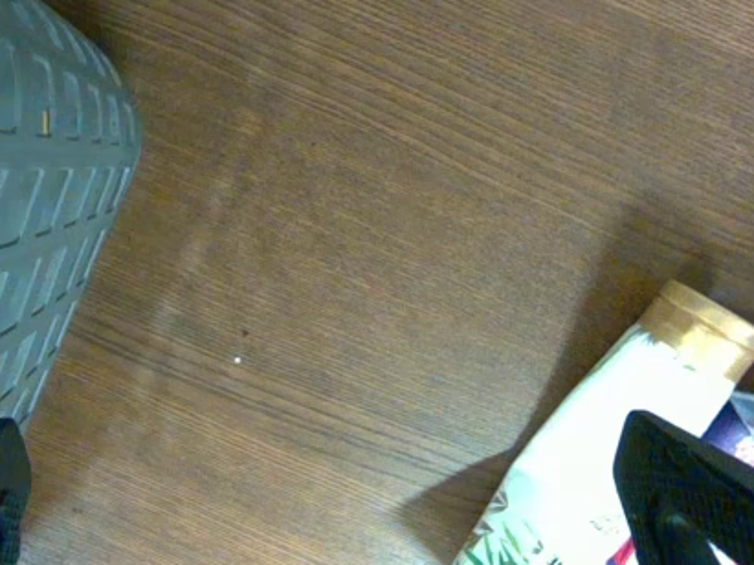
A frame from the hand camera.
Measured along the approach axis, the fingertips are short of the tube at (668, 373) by 14.4 centimeters.
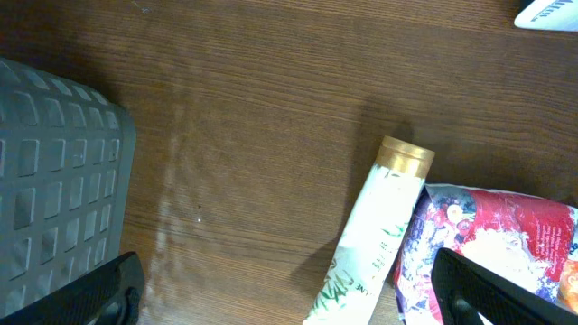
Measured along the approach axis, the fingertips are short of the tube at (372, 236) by 14.6 centimeters.
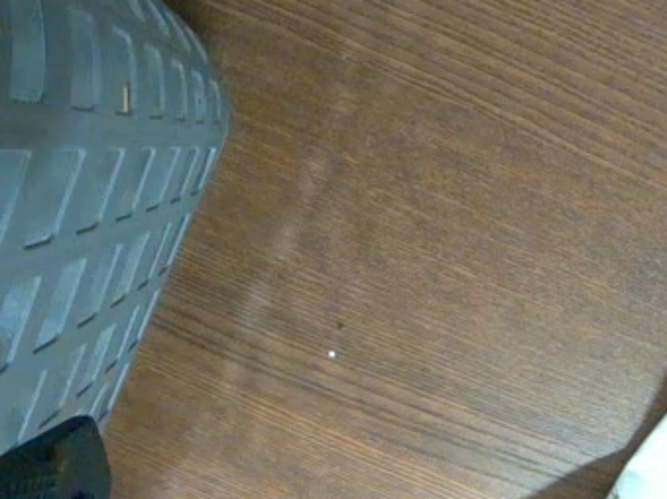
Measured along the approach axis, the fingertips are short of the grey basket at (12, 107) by 5.0 centimeters.
